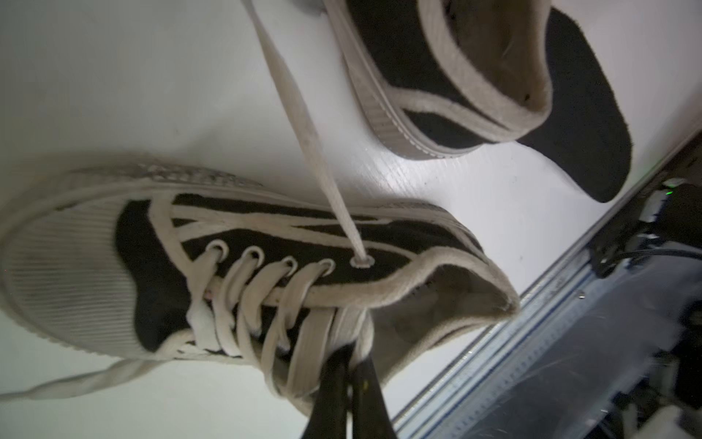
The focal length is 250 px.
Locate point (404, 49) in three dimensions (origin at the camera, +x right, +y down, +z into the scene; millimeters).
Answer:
(19, -56, 87)

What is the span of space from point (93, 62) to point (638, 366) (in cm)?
91.9

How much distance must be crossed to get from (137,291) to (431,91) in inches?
5.92

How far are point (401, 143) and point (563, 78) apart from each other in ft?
0.489

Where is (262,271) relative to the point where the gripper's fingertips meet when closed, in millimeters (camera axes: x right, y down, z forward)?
(-35, -31, 2)

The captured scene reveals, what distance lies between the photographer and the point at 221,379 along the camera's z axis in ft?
0.594

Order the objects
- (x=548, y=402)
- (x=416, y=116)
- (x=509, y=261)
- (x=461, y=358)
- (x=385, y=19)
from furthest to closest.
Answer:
(x=548, y=402), (x=461, y=358), (x=509, y=261), (x=416, y=116), (x=385, y=19)

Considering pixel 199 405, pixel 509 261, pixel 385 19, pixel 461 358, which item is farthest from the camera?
pixel 461 358

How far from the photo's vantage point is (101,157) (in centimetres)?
11.4

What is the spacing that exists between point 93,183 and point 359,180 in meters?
0.132

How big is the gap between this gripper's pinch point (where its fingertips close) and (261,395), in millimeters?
152

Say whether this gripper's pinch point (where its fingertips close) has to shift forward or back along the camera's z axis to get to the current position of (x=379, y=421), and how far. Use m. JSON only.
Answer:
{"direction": "back", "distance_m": 0.034}

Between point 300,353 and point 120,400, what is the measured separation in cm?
17.1

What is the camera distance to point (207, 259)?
0.344 ft

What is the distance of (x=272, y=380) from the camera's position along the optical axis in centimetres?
8.4

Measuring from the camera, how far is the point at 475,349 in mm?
282

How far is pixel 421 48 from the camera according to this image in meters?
0.082

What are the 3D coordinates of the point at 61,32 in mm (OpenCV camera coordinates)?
(-115, -70, 97)

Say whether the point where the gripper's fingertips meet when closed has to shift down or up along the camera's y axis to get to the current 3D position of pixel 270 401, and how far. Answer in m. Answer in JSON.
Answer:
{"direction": "down", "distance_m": 0.092}

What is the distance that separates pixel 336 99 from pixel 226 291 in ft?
0.359

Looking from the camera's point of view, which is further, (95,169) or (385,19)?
(95,169)

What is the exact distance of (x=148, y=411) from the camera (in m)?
0.169

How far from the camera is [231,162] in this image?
134 mm

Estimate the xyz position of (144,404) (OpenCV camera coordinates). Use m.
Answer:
(-0.140, 0.118, 0.166)

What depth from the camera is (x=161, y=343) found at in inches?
4.66

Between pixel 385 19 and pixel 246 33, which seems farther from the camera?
pixel 246 33

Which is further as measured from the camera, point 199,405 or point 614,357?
point 614,357
